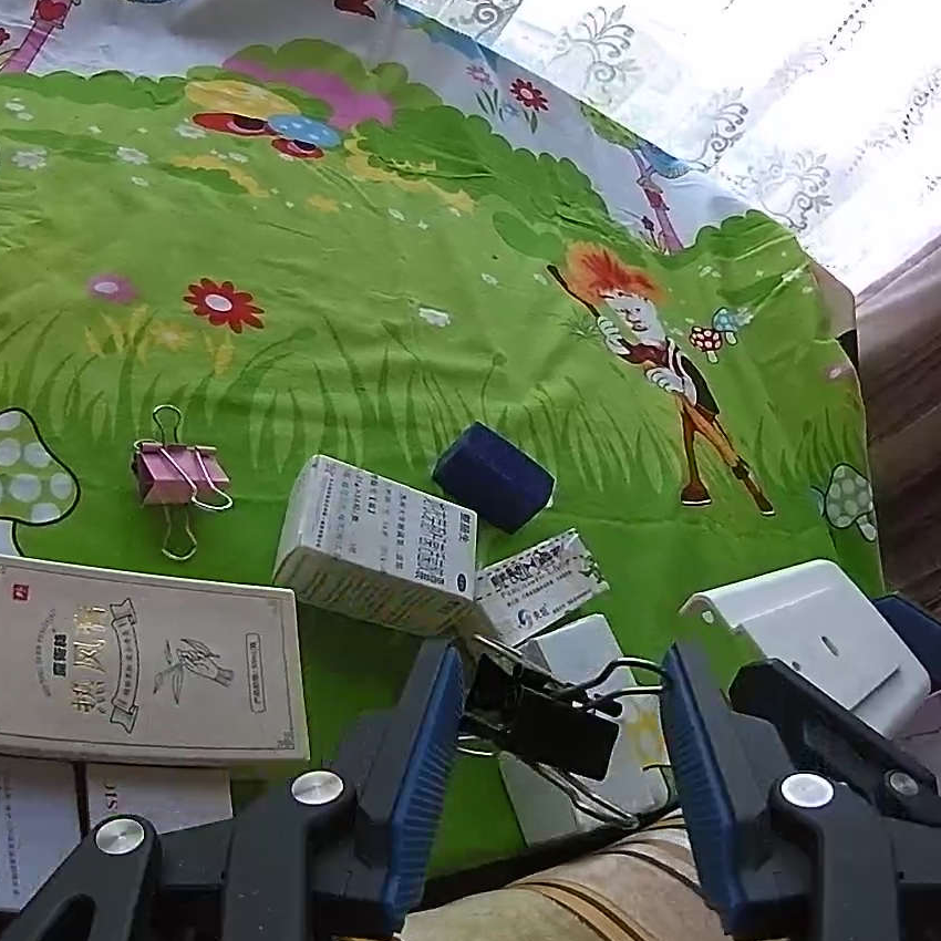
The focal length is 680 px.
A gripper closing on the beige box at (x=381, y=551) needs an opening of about 0.072 m.
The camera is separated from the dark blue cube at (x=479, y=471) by 0.308 m.
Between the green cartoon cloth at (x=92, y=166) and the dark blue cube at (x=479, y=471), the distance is 0.276 m.
